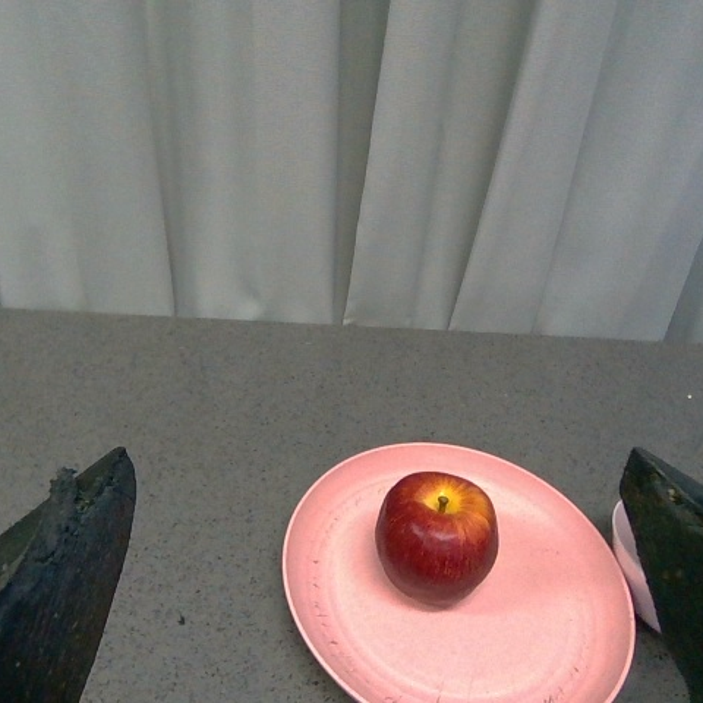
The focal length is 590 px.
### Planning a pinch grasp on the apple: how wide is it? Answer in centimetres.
8

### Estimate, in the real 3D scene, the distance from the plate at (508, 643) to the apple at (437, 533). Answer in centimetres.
9

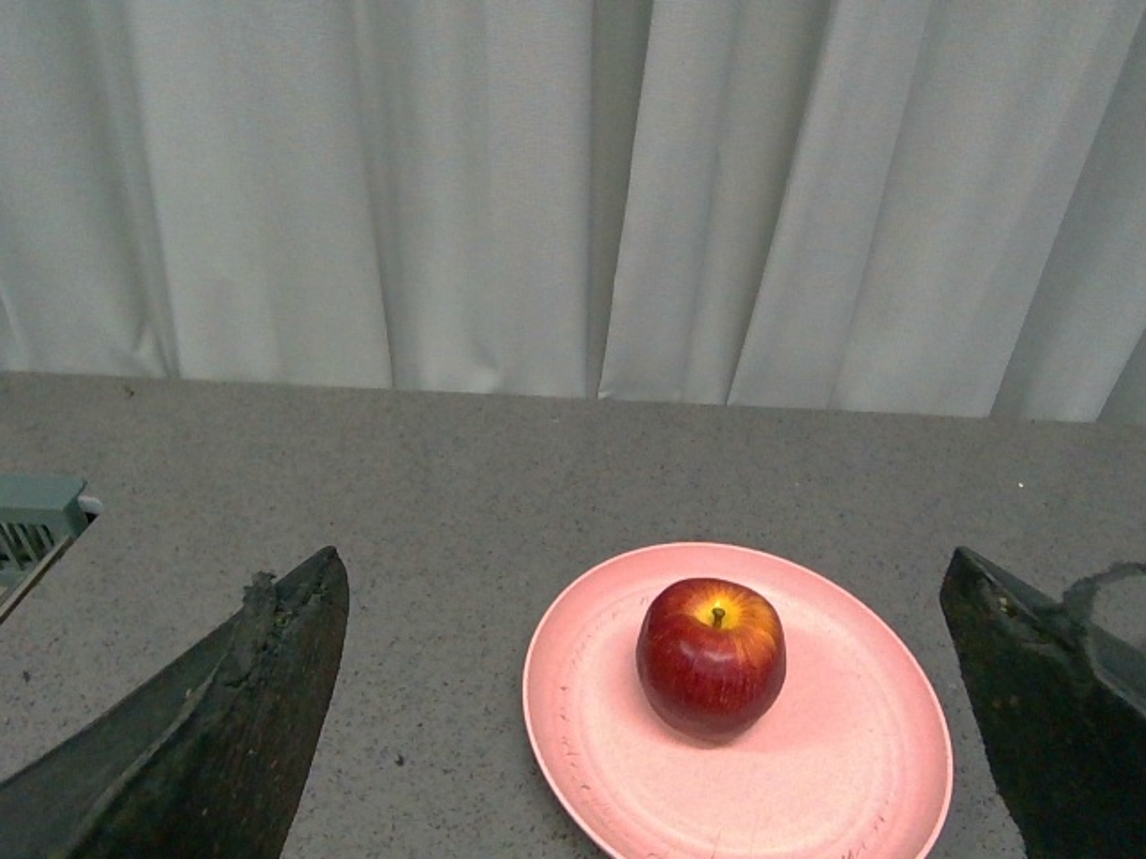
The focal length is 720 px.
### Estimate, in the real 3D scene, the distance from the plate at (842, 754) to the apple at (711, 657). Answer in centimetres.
11

